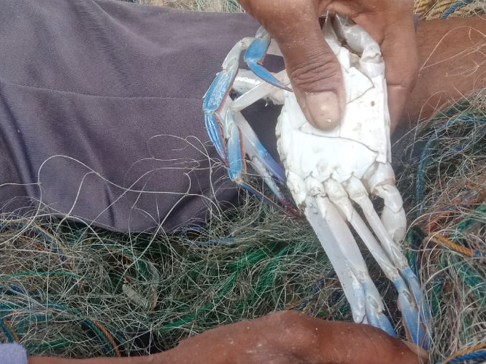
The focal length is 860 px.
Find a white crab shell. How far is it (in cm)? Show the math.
Pixel: (346, 138)
Edges: (303, 203), (373, 41)
Apparent span = sqrt((373 - 303)^2 + (203 - 41)^2) = 176 px
Actual span ≈ 9.5 cm
Depth = focal length * actual span / apparent span = 860 * 9.5 / 176 = 46.4 cm
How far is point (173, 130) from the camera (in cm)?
53.1
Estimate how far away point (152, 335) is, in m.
0.547
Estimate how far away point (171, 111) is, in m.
0.531
